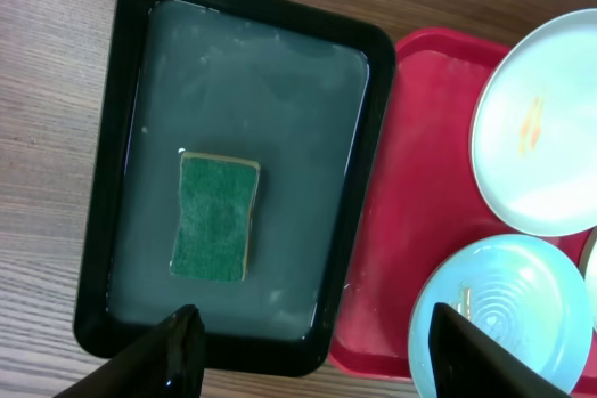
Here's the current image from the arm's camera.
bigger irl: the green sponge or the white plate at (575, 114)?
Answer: The white plate.
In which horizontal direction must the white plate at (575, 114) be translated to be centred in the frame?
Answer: Left.
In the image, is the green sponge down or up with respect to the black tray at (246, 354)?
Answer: Up.
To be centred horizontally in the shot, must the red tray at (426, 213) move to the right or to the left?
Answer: Left.
